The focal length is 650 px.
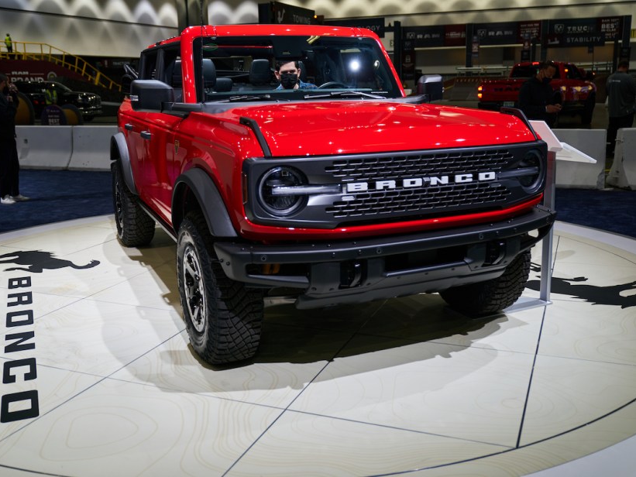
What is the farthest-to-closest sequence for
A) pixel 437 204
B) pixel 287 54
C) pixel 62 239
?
pixel 62 239 > pixel 287 54 > pixel 437 204

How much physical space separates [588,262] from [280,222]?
3.55 metres

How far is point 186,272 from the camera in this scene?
3621 millimetres

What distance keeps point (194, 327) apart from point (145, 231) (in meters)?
2.77

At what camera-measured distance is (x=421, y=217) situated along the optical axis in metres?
3.21

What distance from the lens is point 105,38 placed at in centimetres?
3413

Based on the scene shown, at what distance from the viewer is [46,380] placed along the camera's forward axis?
3.36m

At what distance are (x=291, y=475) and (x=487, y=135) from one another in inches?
75.4

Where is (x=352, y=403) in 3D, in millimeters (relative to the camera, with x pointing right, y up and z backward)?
(161, -782, -3088)

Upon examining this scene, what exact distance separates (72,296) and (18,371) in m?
1.34

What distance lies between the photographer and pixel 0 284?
5089mm

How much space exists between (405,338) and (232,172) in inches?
61.2

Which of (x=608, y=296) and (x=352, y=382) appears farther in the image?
(x=608, y=296)

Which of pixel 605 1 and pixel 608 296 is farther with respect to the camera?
pixel 605 1

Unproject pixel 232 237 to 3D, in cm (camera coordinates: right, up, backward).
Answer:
(-40, 1, -304)

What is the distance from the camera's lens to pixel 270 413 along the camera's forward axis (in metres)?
3.00

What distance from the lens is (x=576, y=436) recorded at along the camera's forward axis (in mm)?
2766

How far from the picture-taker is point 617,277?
503cm

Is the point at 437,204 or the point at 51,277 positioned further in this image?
the point at 51,277

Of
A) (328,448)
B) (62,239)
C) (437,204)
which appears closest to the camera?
(328,448)

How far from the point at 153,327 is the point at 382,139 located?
1.99 metres

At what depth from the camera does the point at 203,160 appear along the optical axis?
3.36 m

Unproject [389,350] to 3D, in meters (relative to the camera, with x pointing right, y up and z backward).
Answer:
(0.40, -0.63, -3.70)
